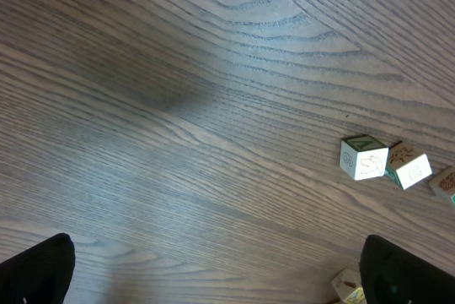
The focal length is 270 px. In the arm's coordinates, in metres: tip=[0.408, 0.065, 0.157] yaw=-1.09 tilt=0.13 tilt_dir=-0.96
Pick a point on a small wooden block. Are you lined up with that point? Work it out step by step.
Small wooden block: pixel (408, 170)
Going straight down, the gripper lands at: (190, 112)
Gap right in the picture ~ 0.205 m
Gap up in the picture ~ -0.054 m
Picture right, in the arm's axes = (cos(yaw), sin(yaw)) = (cos(-1.09), sin(-1.09)) = (0.462, -0.887)
Picture up, in the arm's axes = (-sin(yaw), cos(yaw)) = (0.887, 0.462)
Move = gap right * picture right + gap up * picture up = 0.205 * (0.462, -0.887) + (-0.054) * (0.887, 0.462) = (0.047, -0.207) m
New position = tip + move = (0.408, 0.065) + (0.047, -0.207) = (0.455, -0.142) m
Distance to move = sqrt(0.047**2 + (-0.207)**2) = 0.212 m
Lined up (within 0.02 m)? 0.212 >= 0.02, so no
